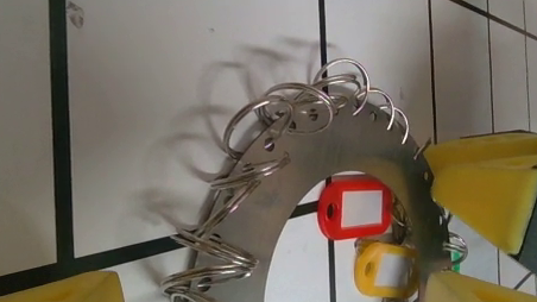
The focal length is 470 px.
quick one: gripper goes right, does it move away from the red key tag seen at (353,188)? True or false? false
Tell me if the fingertips are on the left or right side of the yellow-tagged key seen at (371,257) as seen in the image. left
Image-space vertical direction of the yellow-tagged key seen at (371,257) relative to the red key tag seen at (353,188): up or down? down
